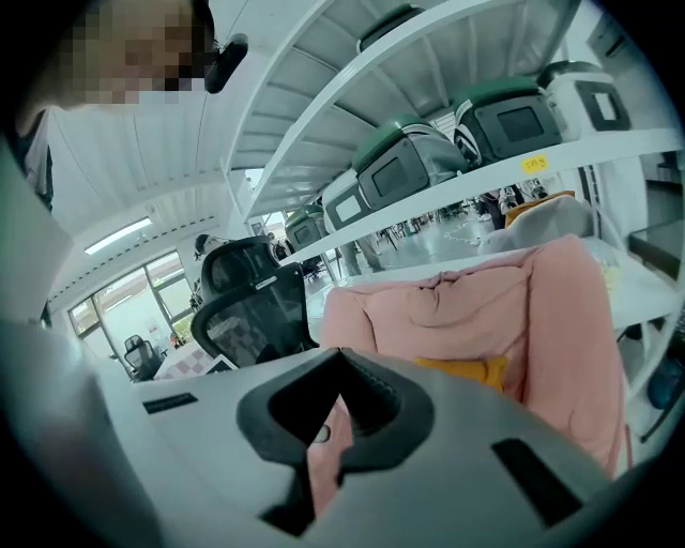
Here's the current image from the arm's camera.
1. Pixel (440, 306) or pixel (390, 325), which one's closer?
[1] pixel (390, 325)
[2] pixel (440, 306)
[2]
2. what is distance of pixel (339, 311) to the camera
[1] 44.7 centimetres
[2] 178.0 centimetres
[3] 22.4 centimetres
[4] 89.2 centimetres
[1]
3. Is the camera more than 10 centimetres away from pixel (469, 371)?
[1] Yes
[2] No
[1]
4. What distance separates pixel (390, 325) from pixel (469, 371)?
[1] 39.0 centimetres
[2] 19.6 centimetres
[2]
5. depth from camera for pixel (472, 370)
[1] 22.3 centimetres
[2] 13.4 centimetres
[1]
